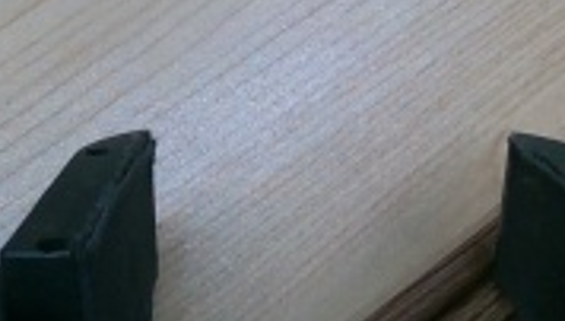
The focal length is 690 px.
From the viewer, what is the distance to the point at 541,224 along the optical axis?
3.30 inches

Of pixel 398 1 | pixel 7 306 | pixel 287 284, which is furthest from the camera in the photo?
pixel 398 1

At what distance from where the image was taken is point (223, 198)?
4.53 inches

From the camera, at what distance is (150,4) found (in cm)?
12.9

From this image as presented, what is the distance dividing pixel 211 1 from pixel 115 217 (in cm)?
6.6

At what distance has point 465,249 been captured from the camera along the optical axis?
0.372 ft

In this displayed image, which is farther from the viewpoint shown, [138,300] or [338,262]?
[338,262]

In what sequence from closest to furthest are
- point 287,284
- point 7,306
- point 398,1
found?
point 7,306 → point 287,284 → point 398,1

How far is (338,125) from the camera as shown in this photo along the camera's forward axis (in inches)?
4.80

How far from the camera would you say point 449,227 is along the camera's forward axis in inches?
4.57

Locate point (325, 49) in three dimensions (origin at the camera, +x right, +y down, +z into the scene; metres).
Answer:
(0.008, -0.021, 0.128)

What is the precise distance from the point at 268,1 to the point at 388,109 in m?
0.031

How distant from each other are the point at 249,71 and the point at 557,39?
5.9 cm

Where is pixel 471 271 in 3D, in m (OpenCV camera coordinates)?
(0.030, 0.018, 0.110)

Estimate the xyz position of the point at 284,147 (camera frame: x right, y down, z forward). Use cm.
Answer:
(0.0, -0.2, 12.0)

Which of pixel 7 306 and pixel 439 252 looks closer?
pixel 7 306

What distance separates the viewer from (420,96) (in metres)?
0.125

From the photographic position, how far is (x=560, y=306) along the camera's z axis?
0.080m

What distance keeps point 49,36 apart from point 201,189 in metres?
0.041

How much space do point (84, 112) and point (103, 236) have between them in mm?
53

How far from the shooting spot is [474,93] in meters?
0.127
